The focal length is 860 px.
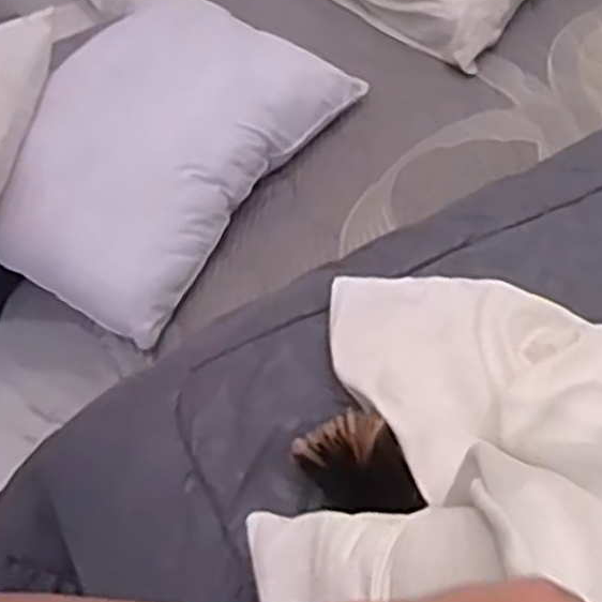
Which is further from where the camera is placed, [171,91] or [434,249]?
[171,91]

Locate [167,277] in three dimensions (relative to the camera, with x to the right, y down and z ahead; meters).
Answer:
(-0.194, -0.037, 1.307)

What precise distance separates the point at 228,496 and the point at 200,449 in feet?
0.180

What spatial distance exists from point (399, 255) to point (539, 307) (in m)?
0.163

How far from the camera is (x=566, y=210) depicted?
961 millimetres

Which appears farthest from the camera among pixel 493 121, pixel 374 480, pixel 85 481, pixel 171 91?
pixel 493 121

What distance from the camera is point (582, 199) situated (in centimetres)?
96.8

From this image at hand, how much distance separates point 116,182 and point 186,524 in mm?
624

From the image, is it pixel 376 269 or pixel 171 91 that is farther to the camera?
pixel 171 91

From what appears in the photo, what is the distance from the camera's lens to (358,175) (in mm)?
1507

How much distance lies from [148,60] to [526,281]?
670mm

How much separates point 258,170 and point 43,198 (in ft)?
1.037

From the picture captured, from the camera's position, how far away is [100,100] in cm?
128.1

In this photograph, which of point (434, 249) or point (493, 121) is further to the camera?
point (493, 121)

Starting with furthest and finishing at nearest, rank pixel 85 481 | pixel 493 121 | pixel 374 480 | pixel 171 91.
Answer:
pixel 493 121 → pixel 171 91 → pixel 85 481 → pixel 374 480

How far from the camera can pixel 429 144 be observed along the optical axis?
4.676 feet

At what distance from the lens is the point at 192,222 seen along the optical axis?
51.33 inches

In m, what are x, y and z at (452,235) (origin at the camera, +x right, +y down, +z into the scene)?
(0.170, -0.074, 0.952)

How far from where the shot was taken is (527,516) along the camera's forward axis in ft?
1.611

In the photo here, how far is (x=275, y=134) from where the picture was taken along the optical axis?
4.392 ft

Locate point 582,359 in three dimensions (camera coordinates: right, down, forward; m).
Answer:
(0.275, 0.058, 0.828)

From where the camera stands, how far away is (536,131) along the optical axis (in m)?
1.439

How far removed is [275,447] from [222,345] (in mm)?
139
